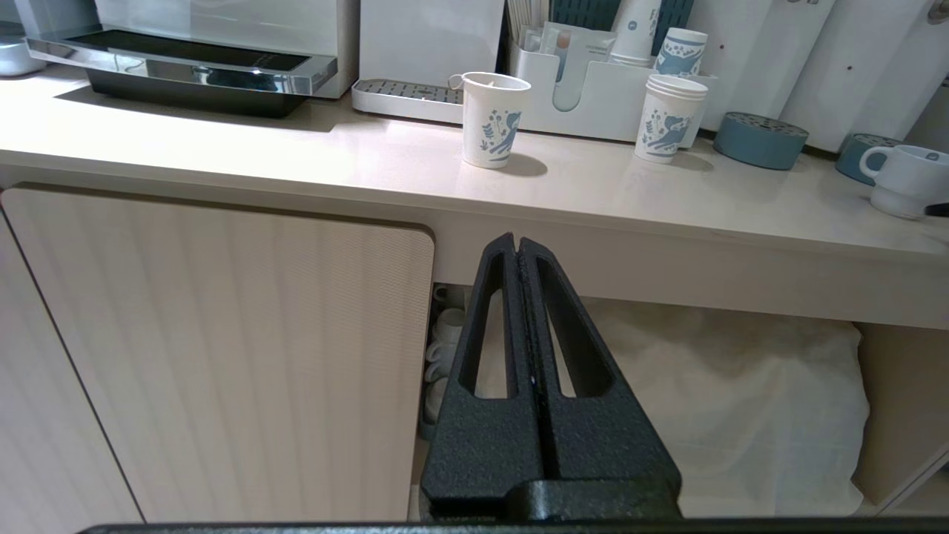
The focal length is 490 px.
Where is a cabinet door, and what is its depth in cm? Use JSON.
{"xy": [222, 349], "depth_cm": 55.8}
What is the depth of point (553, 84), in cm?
64.8
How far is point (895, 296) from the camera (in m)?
0.566
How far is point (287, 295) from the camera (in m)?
0.518
